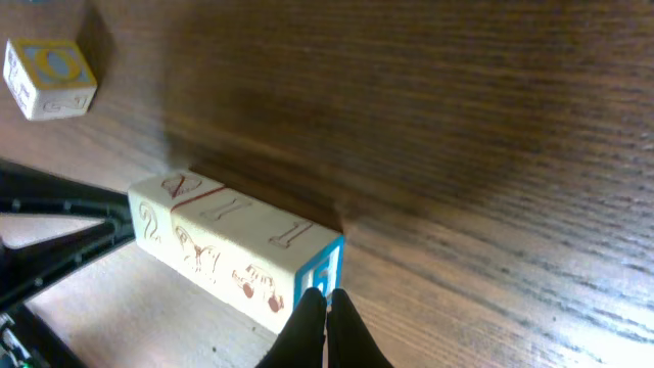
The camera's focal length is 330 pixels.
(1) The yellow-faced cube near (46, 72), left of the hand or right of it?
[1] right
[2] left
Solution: [2] left
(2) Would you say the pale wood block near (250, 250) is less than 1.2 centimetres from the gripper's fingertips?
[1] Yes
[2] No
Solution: [2] No
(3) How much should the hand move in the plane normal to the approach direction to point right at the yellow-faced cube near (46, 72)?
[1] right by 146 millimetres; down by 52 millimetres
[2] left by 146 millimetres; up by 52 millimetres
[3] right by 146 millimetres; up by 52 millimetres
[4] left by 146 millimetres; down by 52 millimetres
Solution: [2] left by 146 millimetres; up by 52 millimetres
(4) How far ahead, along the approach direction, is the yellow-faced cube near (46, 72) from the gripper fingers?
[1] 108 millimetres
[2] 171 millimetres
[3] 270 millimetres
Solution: [1] 108 millimetres
